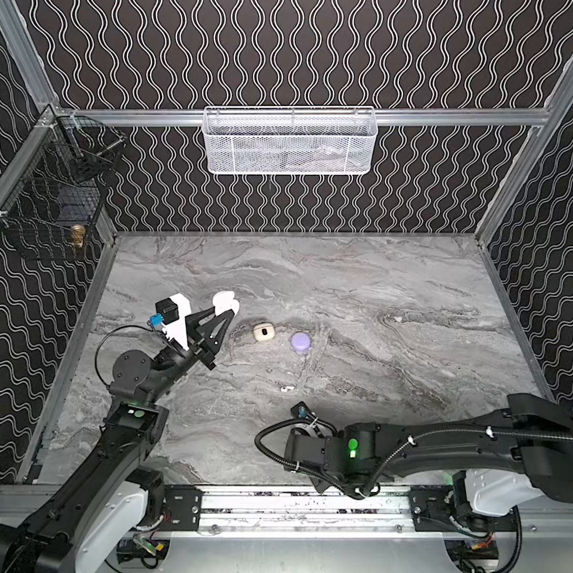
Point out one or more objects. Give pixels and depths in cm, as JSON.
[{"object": "black wire basket", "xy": [50, 204], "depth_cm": 95.5}, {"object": "white wire mesh basket", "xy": [253, 141], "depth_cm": 103.8}]
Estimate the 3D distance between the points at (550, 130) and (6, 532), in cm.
126.9
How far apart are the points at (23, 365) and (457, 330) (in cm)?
104.2
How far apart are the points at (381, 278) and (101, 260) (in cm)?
85.8
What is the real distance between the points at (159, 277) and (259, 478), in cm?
60.2
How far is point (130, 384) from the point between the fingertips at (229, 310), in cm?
21.8
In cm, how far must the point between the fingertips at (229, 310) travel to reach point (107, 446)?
28.8
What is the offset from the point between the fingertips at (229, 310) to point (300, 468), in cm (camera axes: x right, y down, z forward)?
12.4, 23.2, -11.9
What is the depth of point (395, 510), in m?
0.772
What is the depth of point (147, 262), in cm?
116.2
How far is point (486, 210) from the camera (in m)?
1.189
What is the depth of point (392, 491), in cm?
79.4
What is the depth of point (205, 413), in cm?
88.5
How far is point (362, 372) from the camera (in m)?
0.947
